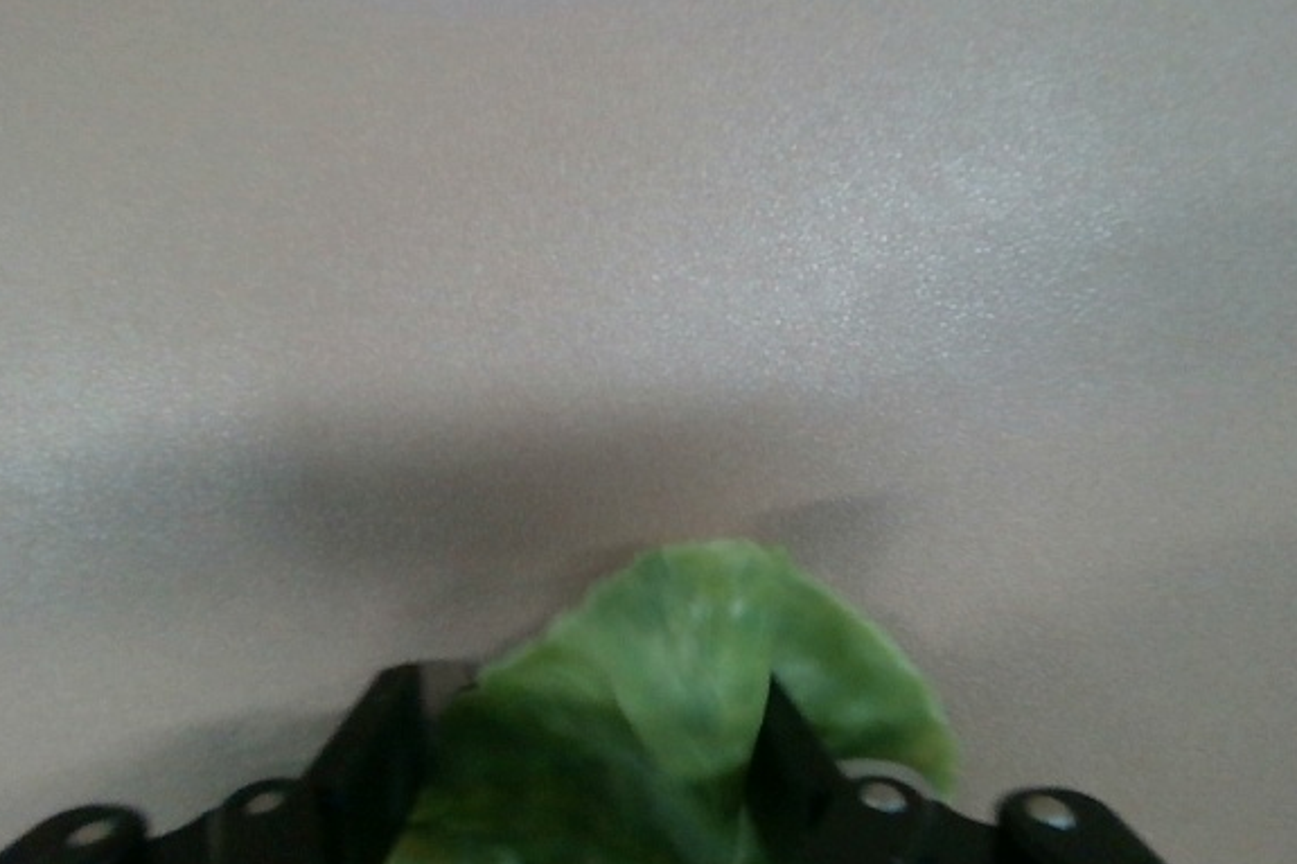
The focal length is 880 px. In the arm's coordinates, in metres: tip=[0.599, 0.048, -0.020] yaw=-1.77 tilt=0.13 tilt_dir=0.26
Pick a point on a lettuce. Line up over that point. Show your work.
Lettuce: at (680, 709)
Spot straight below the gripper: (581, 700)
Offset right in the picture ≈ 0.019 m
Offset up in the picture ≈ 0.011 m
Picture right, in the arm's axes = (cos(yaw), sin(yaw)) = (cos(-1.77), sin(-1.77)) = (-0.198, -0.980)
Picture up, in the arm's axes = (-sin(yaw), cos(yaw)) = (0.980, -0.198)
Move = offset right · picture right + offset up · picture up = 0.019 · (-0.198, -0.980) + 0.011 · (0.980, -0.198) = (0.007, -0.021) m
Goal = tip + move = (0.599, 0.048) + (0.007, -0.021) = (0.606, 0.027) m
Distance to move = √(0.007² + (-0.021)²) = 0.022 m
Already lined up (within 0.02 m)? 0.022 ≥ 0.02, so no
